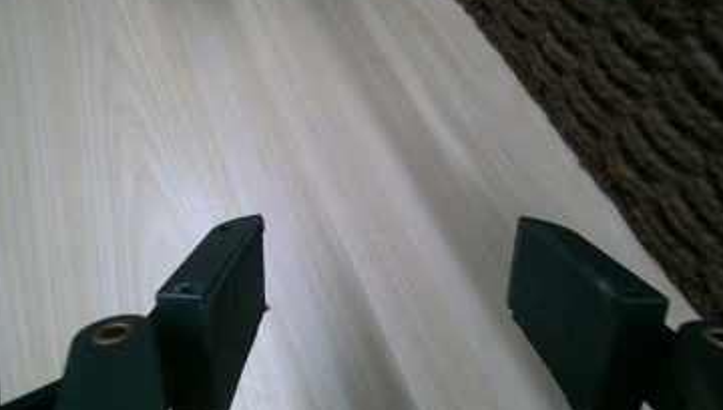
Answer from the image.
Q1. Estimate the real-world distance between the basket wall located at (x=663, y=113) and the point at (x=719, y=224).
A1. 3.7 cm

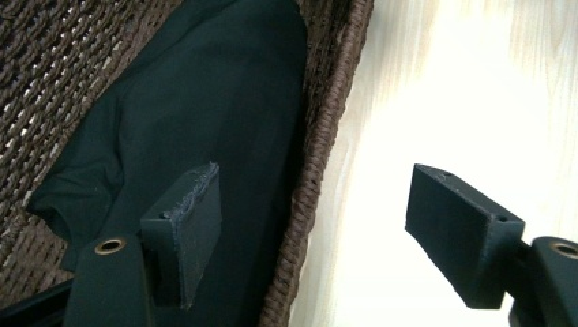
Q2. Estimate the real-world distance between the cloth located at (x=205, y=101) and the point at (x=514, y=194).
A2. 25.9 cm

